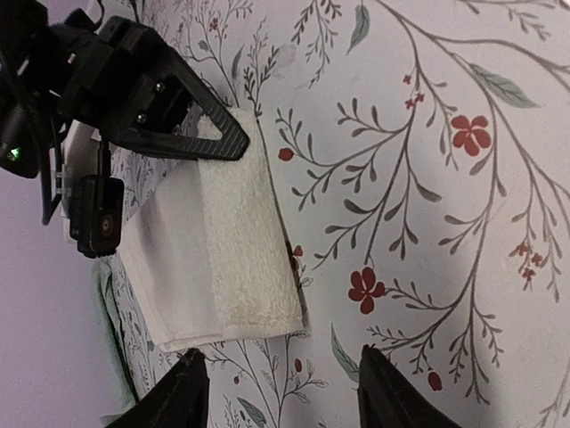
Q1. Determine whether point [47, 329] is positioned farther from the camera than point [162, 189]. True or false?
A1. true

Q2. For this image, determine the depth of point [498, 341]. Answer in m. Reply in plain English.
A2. Point [498, 341] has a depth from the camera of 0.083m.

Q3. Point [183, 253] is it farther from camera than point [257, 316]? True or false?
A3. true

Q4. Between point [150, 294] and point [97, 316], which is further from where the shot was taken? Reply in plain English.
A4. When point [97, 316] and point [150, 294] are compared by camera distance, the farther is point [97, 316].

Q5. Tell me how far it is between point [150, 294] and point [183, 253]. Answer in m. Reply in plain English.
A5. Straight-line distance, point [150, 294] to point [183, 253]: 0.070m.

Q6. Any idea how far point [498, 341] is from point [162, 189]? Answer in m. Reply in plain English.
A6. The direct distance between point [498, 341] and point [162, 189] works out to 0.228m.

